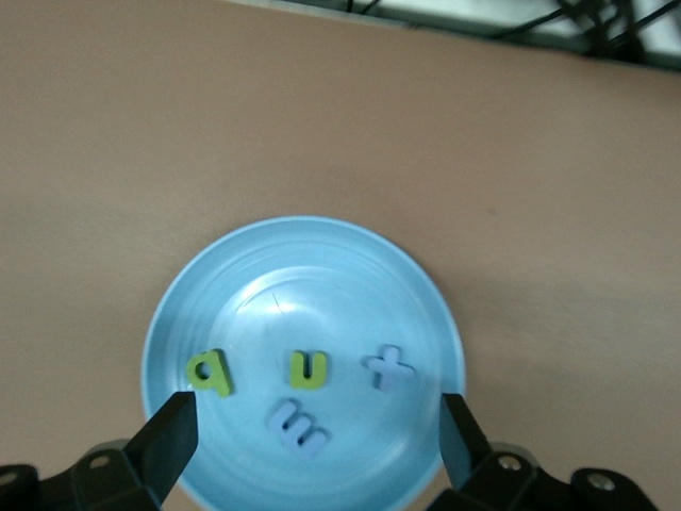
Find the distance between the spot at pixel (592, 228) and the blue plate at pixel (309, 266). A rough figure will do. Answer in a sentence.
The actual distance between the spot at pixel (592, 228) and the blue plate at pixel (309, 266) is close to 20 centimeters.
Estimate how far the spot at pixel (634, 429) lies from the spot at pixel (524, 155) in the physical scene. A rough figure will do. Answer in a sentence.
Measured in 3D, the distance from the spot at pixel (524, 155) to the spot at pixel (634, 429) is 20 centimeters.
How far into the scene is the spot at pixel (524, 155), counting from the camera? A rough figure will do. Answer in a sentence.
The spot at pixel (524, 155) appears at a camera distance of 28 centimeters.
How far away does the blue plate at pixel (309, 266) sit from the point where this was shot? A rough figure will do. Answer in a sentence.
In camera coordinates, the blue plate at pixel (309, 266) has a depth of 28 centimeters.
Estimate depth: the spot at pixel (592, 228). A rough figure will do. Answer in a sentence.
The z-distance from the camera to the spot at pixel (592, 228) is 28 centimeters.
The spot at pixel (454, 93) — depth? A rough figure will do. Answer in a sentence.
From where the picture was taken, the spot at pixel (454, 93) is about 29 centimeters away.
